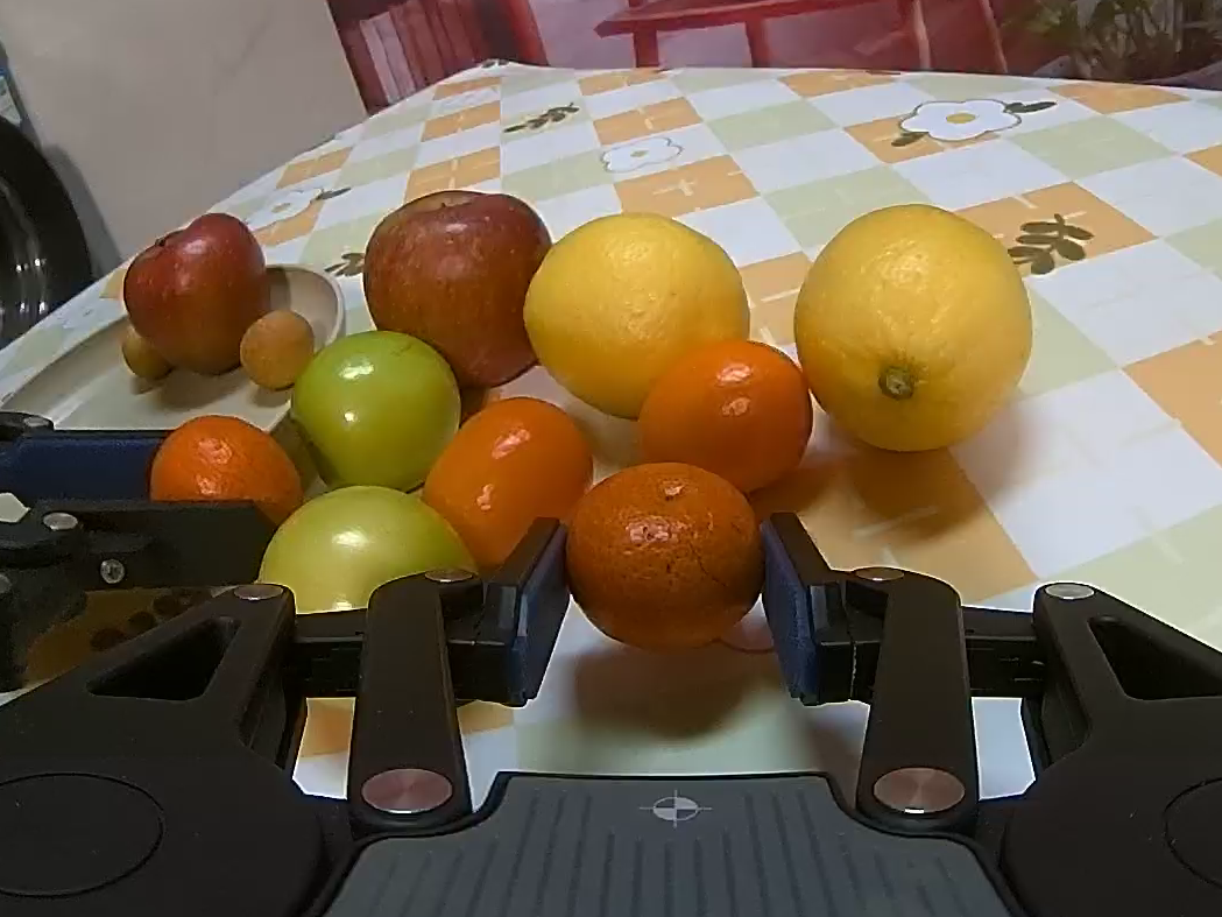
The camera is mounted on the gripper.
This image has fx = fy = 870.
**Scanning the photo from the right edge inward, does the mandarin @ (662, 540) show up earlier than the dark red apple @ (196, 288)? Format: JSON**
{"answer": "yes"}

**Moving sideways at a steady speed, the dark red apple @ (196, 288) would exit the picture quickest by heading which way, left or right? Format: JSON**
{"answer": "left"}

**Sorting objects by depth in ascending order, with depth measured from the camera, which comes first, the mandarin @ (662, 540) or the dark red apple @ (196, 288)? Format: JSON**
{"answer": "the mandarin"}

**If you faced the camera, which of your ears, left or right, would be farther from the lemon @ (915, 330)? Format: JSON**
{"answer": "right"}

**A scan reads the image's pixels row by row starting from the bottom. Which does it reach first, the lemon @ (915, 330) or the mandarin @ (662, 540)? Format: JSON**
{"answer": "the mandarin"}

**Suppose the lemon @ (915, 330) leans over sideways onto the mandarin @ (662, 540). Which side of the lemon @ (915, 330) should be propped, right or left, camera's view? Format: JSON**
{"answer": "left"}

